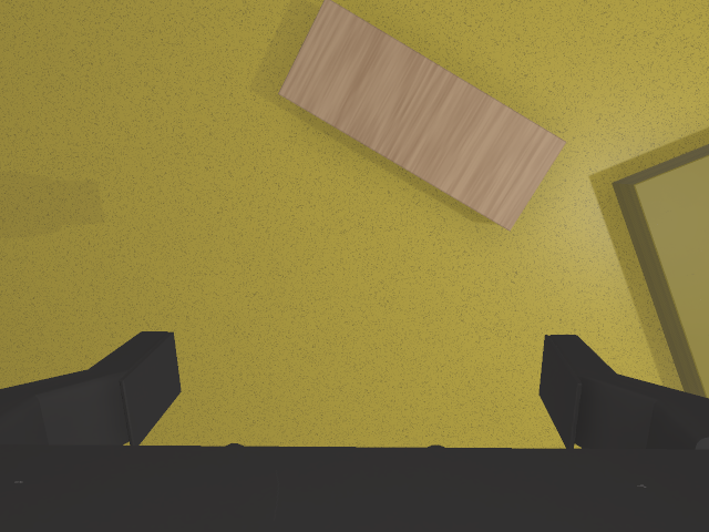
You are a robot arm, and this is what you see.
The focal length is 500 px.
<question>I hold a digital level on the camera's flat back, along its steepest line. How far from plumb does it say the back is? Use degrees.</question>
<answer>75</answer>
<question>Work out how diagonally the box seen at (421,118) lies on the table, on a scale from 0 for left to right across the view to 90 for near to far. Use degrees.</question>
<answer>29</answer>
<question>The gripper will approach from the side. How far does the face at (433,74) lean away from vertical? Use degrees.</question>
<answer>90</answer>
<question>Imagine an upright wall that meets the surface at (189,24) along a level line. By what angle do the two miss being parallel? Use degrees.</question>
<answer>90</answer>
